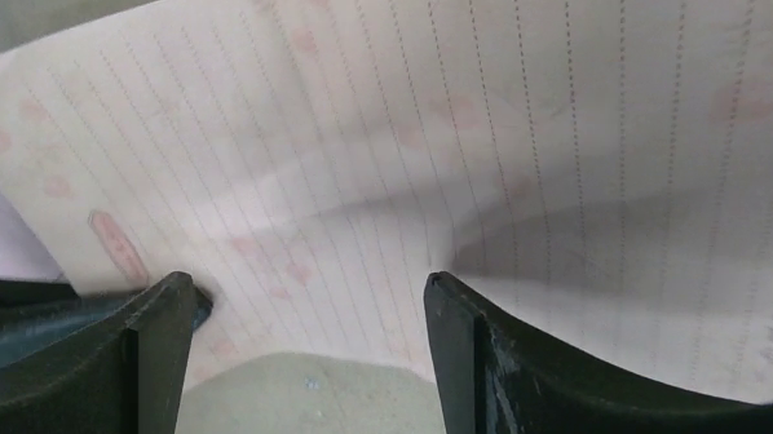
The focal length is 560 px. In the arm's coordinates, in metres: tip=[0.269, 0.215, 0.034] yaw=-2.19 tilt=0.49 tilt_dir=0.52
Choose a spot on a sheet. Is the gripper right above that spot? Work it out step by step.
Sheet: pixel (535, 114)
Spot straight below the gripper: (357, 252)
Error right in the image ≈ 0.042 m
Error up in the image ≈ 0.056 m
Image right, in the arm's axes = (cos(yaw), sin(yaw)) = (cos(-2.19), sin(-2.19)) = (-0.580, -0.814)
Image up, in the arm's axes = (-sin(yaw), cos(yaw)) = (0.814, -0.580)
Move = error right × image right + error up × image up = 0.042 × (-0.580, -0.814) + 0.056 × (0.814, -0.580) = (0.021, -0.067) m
Target = tip + move = (0.269, 0.215) + (0.021, -0.067) = (0.290, 0.148) m
Distance to move = √(0.021² + (-0.067)²) = 0.070 m
Lined up (within 0.02 m)? 0.070 ≥ 0.02, so no
